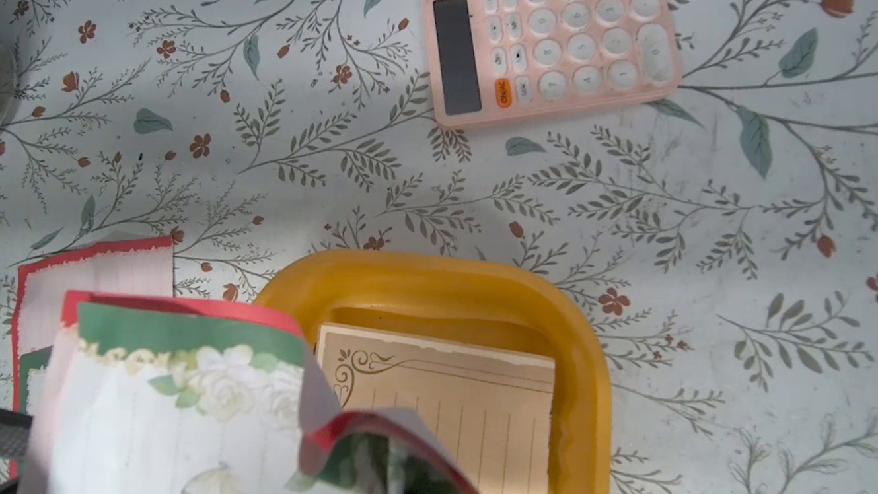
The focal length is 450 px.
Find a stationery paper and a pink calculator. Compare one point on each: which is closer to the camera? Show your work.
Stationery paper: pixel (480, 394), depth ≈ 23.7 cm
Pink calculator: pixel (555, 41), depth ≈ 26.5 cm
Comparison: 23.7 < 26.5
Closer: stationery paper
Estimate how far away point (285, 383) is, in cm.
10.8
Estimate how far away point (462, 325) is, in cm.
25.0
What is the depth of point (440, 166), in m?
0.28
